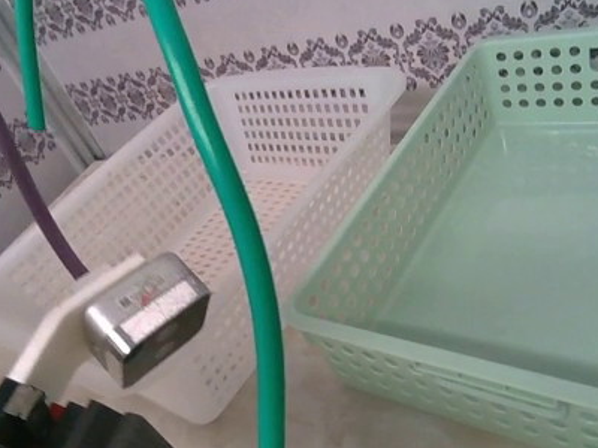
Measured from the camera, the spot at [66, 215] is 50.6 cm away.
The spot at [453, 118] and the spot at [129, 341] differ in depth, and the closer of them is the spot at [129, 341].
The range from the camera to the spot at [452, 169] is 50.5 cm.
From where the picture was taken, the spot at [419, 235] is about 46.9 cm away.
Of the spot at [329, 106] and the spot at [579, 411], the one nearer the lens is the spot at [579, 411].
